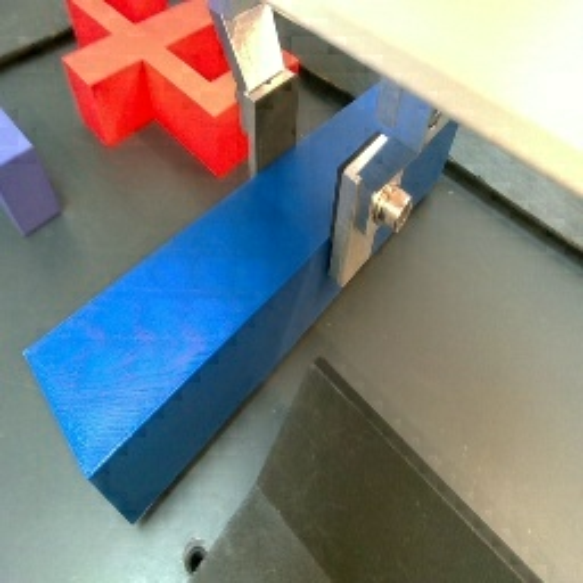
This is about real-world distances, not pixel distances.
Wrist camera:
**Question:** What distance separates pixel (465, 158) from pixel (23, 181)?
**Answer:** 9.1in

**Question:** Tell me the distance from the viewpoint to pixel (23, 181).
**Answer:** 6.5in

**Question:** Quick check: how far is pixel (429, 495) from pixel (568, 228)?
**Answer:** 6.2in

**Question:** If you measured from the camera, how much farther would pixel (160, 171) be than pixel (429, 495)?
**Answer:** 4.3in

